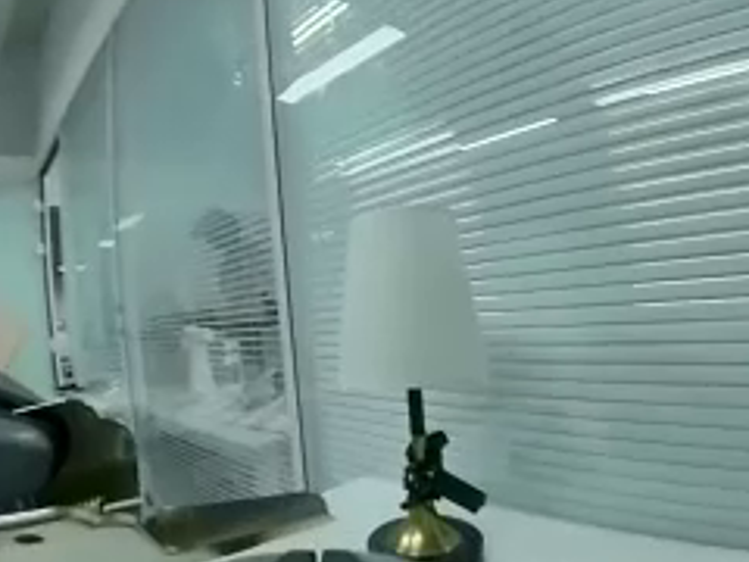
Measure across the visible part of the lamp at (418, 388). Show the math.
Real span ≈ 12.8 cm
Edges: (347, 388), (482, 388)
Span in pixels = 482 − 347 = 135 px
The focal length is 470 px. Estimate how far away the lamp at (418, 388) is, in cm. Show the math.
Distance = focal length × real span ÷ span in pixels = 470 × 12.8 ÷ 135 = 44.6 cm
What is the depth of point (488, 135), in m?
0.589
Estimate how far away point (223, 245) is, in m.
1.143
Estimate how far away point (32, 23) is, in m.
2.935
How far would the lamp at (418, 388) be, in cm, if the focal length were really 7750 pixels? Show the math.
Distance = focal length × real span ÷ span in pixels = 7750 × 12.8 ÷ 135 = 734.8 cm
